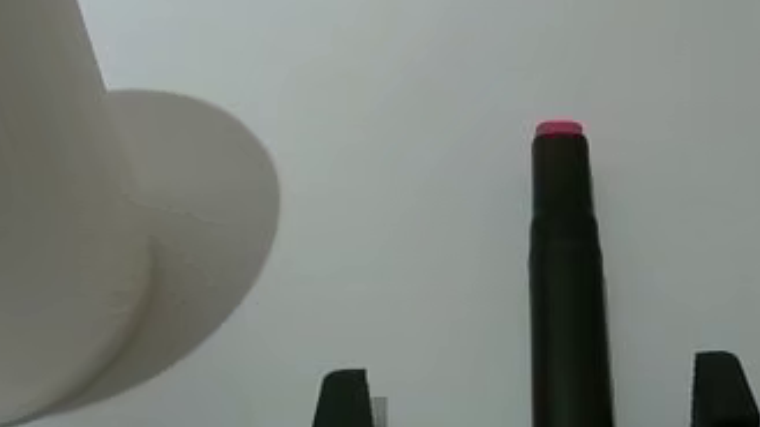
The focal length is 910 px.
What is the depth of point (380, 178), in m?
0.224
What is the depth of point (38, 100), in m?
0.151
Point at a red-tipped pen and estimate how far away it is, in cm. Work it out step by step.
Pixel: (564, 255)
Edge pixels: (531, 354), (607, 350)
Size in the image = sqrt((607 - 531)^2 + (354 - 350)^2) = 76 px
Physical size: about 1.5 cm
Depth = focal length * physical size / size in the image = 910 * 1.5 / 76 = 18.0 cm
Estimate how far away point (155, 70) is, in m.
0.250
